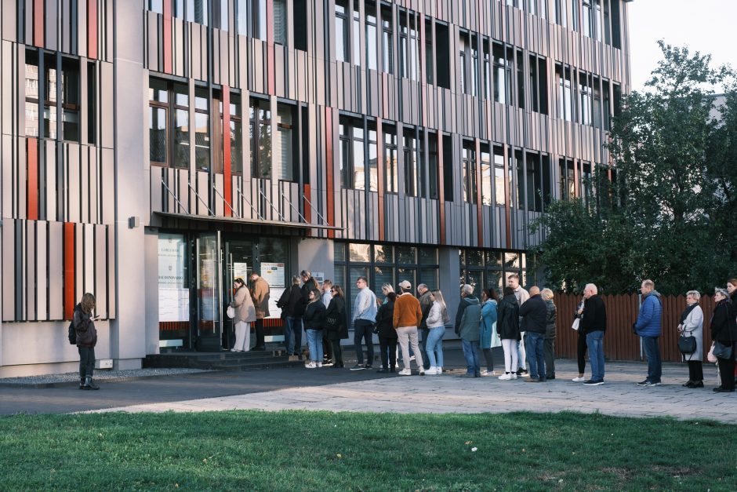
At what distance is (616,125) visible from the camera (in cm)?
2645

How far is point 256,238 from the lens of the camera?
968 inches

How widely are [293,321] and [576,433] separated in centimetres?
1279

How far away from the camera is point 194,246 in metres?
22.7

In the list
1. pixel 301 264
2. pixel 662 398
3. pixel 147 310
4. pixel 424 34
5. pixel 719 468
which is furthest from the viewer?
pixel 424 34

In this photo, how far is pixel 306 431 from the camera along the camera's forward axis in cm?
1004

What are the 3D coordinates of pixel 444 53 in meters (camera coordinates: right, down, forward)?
(2.53, -6.35, 31.28)

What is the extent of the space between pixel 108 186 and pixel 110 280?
2.05 m

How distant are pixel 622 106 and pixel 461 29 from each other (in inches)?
287

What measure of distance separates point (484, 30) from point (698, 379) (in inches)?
781

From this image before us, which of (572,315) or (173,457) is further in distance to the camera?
(572,315)

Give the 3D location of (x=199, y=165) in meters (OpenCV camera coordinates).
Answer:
(-4.08, -1.93, 22.84)

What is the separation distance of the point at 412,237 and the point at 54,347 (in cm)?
1271

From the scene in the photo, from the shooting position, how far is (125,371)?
66.4 ft

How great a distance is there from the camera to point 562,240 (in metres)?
26.4

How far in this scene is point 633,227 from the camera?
25.0m

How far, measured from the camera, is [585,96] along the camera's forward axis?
38.5m

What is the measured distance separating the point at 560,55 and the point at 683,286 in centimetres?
1517

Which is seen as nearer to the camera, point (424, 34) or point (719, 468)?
point (719, 468)

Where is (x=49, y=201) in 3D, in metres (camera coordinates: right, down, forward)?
(-6.60, -0.93, 19.59)

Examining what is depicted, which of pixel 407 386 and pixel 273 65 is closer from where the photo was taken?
pixel 407 386

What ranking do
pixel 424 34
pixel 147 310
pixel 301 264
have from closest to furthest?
1. pixel 147 310
2. pixel 301 264
3. pixel 424 34

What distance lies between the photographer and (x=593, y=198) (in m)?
27.3
